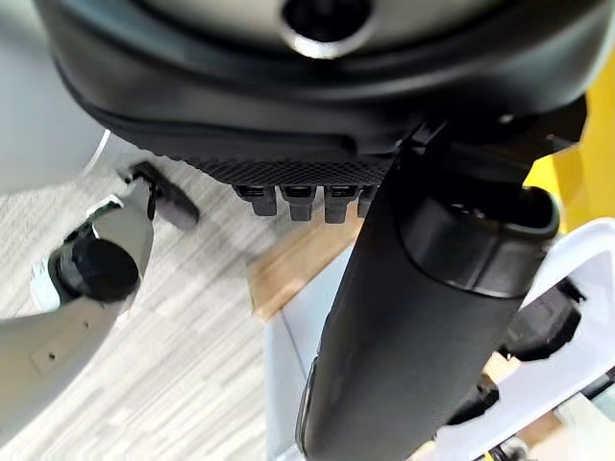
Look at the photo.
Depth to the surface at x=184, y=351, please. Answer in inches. 32.2 in
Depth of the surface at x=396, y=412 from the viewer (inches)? 3.2 in
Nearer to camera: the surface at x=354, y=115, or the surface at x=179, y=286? the surface at x=354, y=115
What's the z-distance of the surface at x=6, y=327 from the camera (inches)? 8.7 in
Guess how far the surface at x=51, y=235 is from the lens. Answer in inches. 23.3 in
